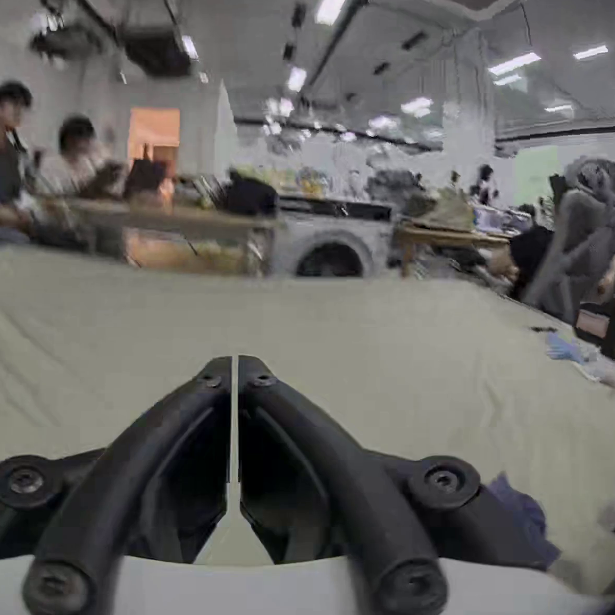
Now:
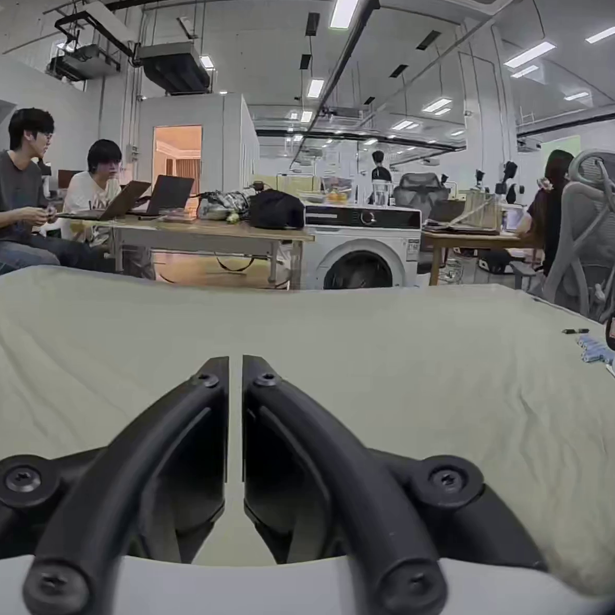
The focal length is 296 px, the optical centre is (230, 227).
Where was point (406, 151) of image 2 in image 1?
[383, 148]
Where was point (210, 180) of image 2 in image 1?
[186, 165]
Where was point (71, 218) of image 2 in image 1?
[45, 198]
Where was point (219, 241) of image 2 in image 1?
[192, 226]
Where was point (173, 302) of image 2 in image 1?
[145, 285]
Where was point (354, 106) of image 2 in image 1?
[334, 100]
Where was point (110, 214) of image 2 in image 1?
[83, 196]
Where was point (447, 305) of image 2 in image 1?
[423, 300]
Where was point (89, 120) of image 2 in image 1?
[67, 101]
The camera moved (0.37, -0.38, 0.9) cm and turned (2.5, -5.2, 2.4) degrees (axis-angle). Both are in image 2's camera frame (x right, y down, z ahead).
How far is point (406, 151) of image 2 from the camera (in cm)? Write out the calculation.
In image 1: (383, 148)
Lens distortion: too large to triangulate
Estimated depth ≈ 753.2 cm
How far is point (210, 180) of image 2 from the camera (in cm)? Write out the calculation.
In image 1: (186, 165)
Lens distortion: small
Corrected for the turn = (186, 165) rotated by (-2.5, 5.2, -2.4) degrees = (211, 180)
Shift in x = 211 − 210 = 1 px, too small to triangulate
Estimated depth ≈ 629.1 cm
